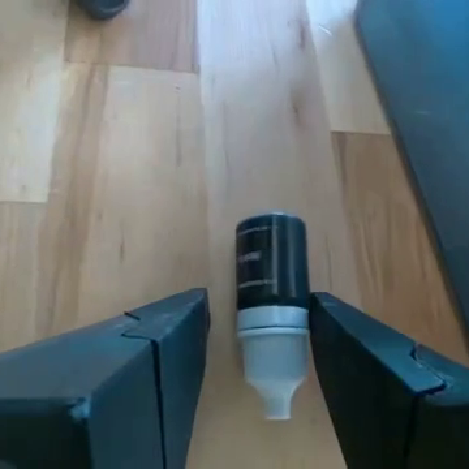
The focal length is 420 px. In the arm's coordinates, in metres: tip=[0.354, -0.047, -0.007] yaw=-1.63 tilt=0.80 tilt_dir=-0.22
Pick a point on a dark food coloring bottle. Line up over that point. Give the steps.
Dark food coloring bottle: pixel (270, 279)
Going straight down, the gripper lands at: (263, 305)
Gap right in the picture ≈ 0.000 m
Gap up in the picture ≈ 0.003 m
Picture right, in the arm's axes = (cos(yaw), sin(yaw)) = (cos(-1.63), sin(-1.63)) = (-0.059, -0.998)
Picture up, in the arm's axes = (-sin(yaw), cos(yaw)) = (0.998, -0.059)
Move = gap right × picture right + gap up × picture up = 0.000 × (-0.059, -0.998) + 0.003 × (0.998, -0.059) = (0.003, 0.000) m
Target = tip + move = (0.354, -0.047) + (0.003, 0.000) = (0.357, -0.047) m
Length of the move = √(0.003² + 0.000²) = 0.003 m
Lined up before moving (within 0.02 m)? 0.003 < 0.02, so yes
